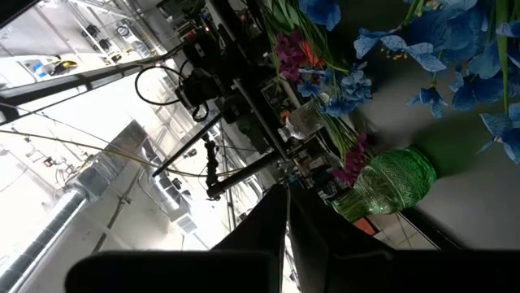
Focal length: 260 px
Question: Compute the distance between the fingertips and the green vase.
Answer: 264 millimeters

